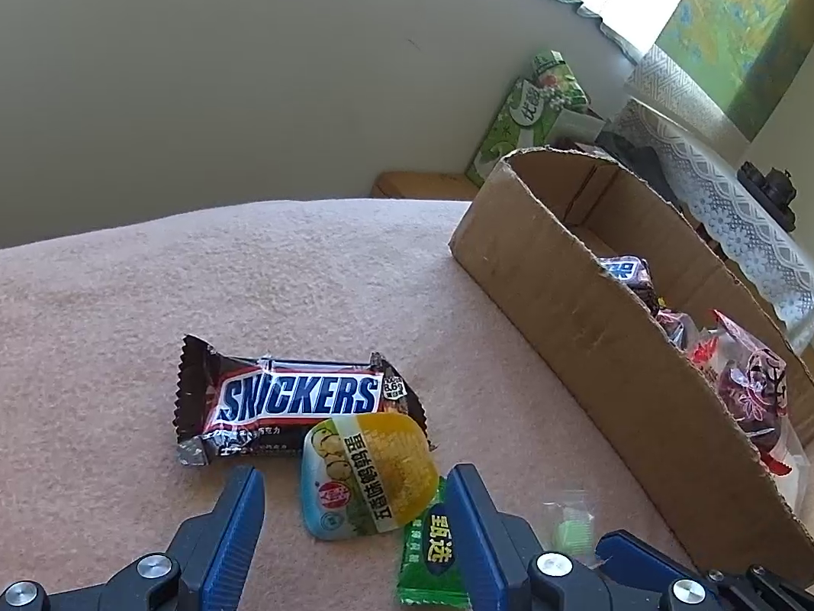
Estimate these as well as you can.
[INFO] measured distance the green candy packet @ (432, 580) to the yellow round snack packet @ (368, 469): 0.040 m
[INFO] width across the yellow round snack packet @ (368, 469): 0.040 m
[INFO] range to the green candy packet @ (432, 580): 0.129 m
